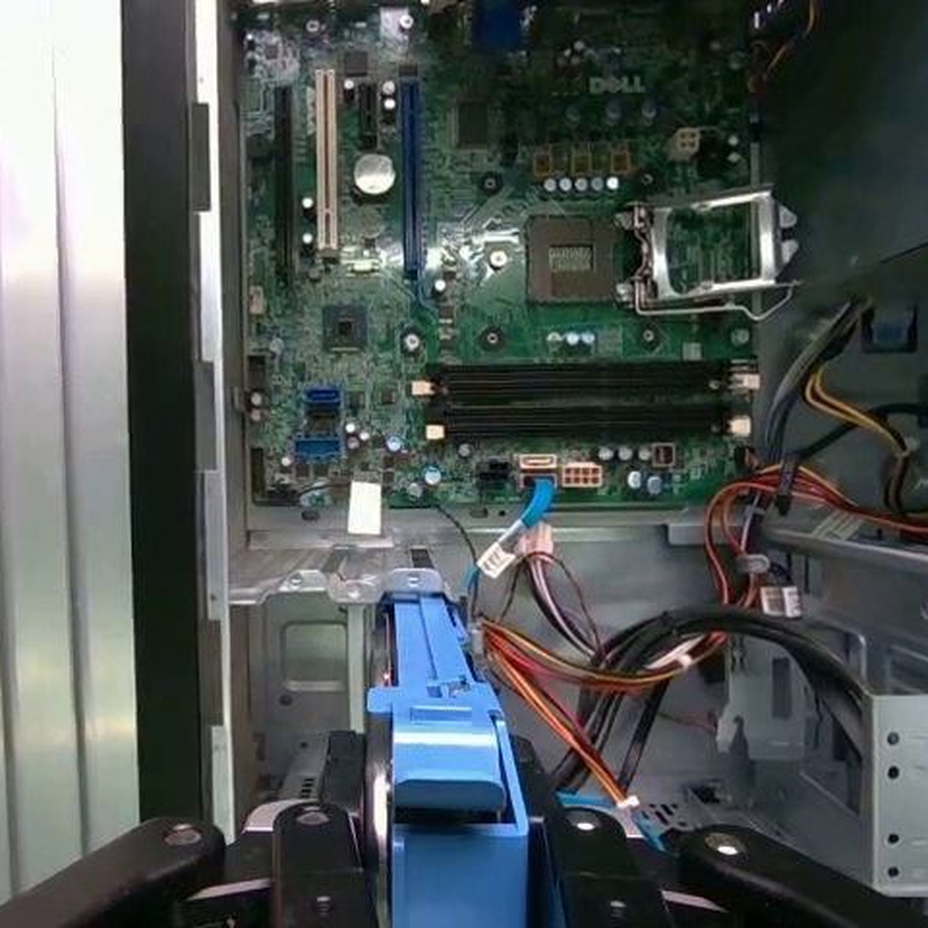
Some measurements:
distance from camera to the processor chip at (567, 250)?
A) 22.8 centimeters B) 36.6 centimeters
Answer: B
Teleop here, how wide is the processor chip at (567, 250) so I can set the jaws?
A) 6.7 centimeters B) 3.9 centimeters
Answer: B
